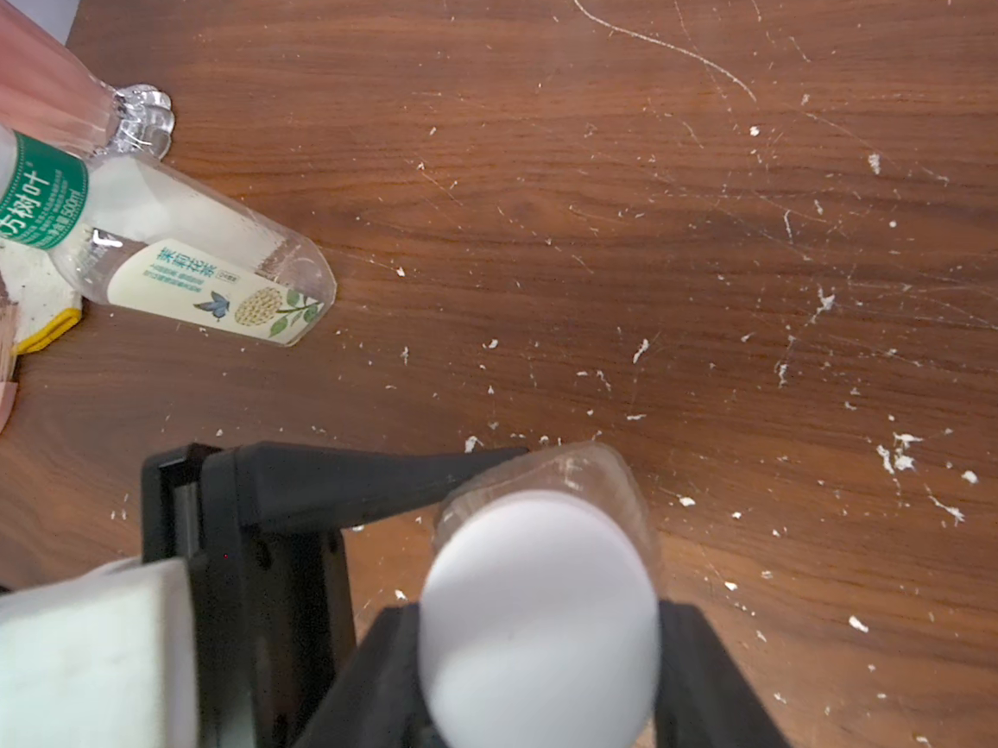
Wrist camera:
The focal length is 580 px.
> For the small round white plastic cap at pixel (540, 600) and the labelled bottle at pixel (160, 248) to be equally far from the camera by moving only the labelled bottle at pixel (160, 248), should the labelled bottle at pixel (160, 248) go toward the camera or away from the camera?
toward the camera
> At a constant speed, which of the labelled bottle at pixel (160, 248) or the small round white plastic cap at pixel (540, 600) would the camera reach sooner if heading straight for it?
the small round white plastic cap
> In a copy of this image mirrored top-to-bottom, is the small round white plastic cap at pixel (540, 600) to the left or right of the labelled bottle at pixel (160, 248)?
right
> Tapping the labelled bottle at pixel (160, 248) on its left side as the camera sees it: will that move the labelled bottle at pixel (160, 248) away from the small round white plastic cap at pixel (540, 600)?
no
